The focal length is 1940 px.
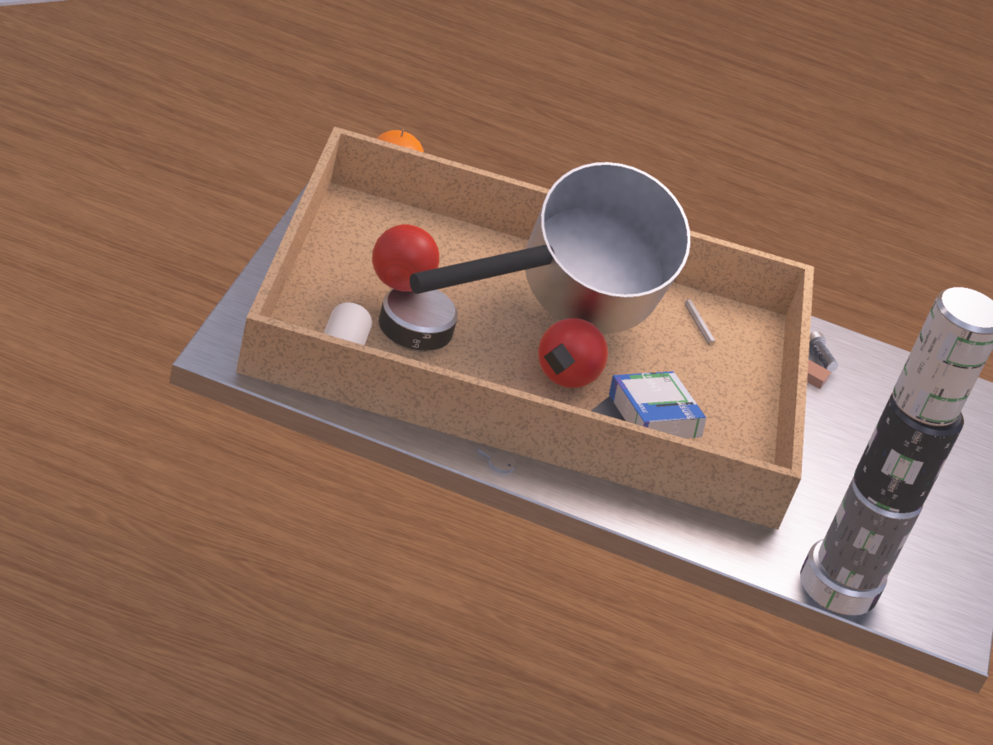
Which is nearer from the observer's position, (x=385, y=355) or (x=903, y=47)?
(x=385, y=355)

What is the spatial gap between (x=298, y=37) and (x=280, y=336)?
2018 millimetres

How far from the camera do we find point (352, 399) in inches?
80.82

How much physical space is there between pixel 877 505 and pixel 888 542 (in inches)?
1.95

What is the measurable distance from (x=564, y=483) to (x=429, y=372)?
18.5cm

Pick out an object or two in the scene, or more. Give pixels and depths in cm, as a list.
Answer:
- block (559,358): 209.1 cm
- box (658,403): 207.7 cm

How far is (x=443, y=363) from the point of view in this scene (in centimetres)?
214.3

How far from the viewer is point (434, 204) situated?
235.6 cm

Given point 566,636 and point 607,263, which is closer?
point 607,263

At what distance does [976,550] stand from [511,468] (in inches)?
20.55

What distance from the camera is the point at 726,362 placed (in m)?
2.27

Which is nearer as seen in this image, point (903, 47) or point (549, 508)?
point (549, 508)

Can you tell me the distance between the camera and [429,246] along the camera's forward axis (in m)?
2.13

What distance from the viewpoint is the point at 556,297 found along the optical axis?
2.15m

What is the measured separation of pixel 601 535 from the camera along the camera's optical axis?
2.01m

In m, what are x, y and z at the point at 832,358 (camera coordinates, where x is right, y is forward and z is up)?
(0.398, 2.294, 0.017)

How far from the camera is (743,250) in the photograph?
232.5cm

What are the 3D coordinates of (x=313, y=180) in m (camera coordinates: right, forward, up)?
(-0.210, 2.228, 0.220)
